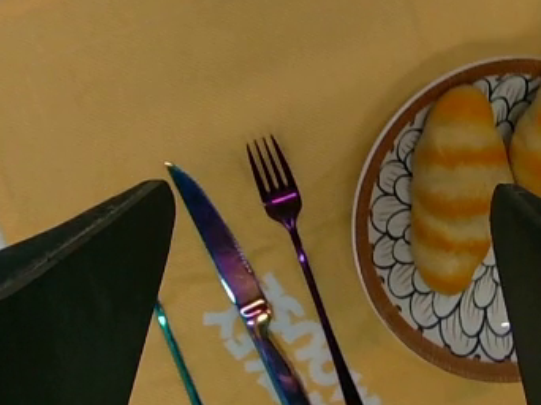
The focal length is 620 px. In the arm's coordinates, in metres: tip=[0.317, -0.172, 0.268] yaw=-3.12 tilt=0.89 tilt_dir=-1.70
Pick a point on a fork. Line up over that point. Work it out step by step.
Fork: at (271, 170)
Where the gripper would land: (274, 147)
Error right in the image ~ -0.002 m
Error up in the image ~ -0.014 m
Image right, in the arm's axes = (cos(yaw), sin(yaw)) = (cos(-3.12), sin(-3.12)) = (-1.000, -0.022)
Image up, in the arm's axes = (-sin(yaw), cos(yaw)) = (0.022, -1.000)
Move = error right * image right + error up * image up = -0.002 * (-1.000, -0.022) + (-0.014) * (0.022, -1.000) = (0.002, 0.014) m
New position = tip + move = (0.317, -0.172) + (0.002, 0.014) = (0.319, -0.158) m
Length of the move = sqrt(0.002**2 + 0.014**2) = 0.014 m
Lined up before moving (within 0.02 m)? 0.014 < 0.02, so yes
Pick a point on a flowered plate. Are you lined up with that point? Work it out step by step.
Flowered plate: at (461, 334)
Where the gripper would land: (274, 147)
Error right in the image ~ 0.119 m
Error up in the image ~ -0.121 m
Image right, in the arm's axes = (cos(yaw), sin(yaw)) = (cos(-3.12), sin(-3.12)) = (-1.000, -0.022)
Image up, in the arm's axes = (-sin(yaw), cos(yaw)) = (0.022, -1.000)
Move = error right * image right + error up * image up = 0.119 * (-1.000, -0.022) + (-0.121) * (0.022, -1.000) = (-0.122, 0.118) m
New position = tip + move = (0.317, -0.172) + (-0.122, 0.118) = (0.195, -0.054) m
Length of the move = sqrt((-0.122)**2 + 0.118**2) = 0.170 m
Lined up (within 0.02 m)? 0.170 >= 0.02, so no
